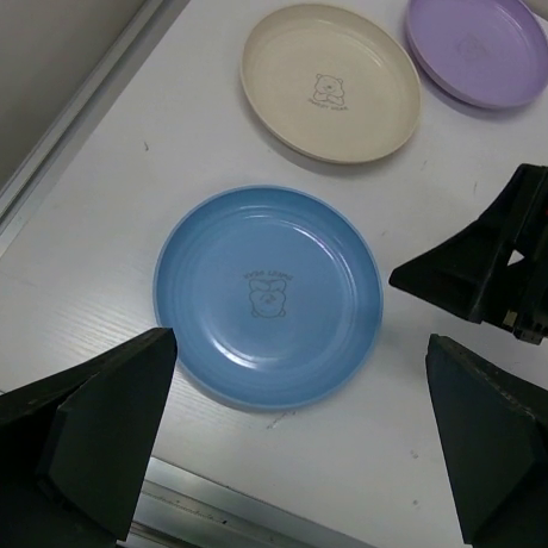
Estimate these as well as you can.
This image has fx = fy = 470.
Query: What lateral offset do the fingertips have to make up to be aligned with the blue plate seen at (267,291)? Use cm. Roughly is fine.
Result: left by 4 cm
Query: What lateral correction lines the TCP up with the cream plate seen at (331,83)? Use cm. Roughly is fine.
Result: right by 2 cm
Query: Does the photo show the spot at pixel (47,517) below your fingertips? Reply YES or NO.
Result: YES
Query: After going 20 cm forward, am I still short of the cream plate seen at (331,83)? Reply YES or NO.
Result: YES
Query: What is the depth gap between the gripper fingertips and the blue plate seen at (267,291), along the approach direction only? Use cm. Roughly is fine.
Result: 18 cm
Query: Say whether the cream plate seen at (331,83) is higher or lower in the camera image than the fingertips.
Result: higher
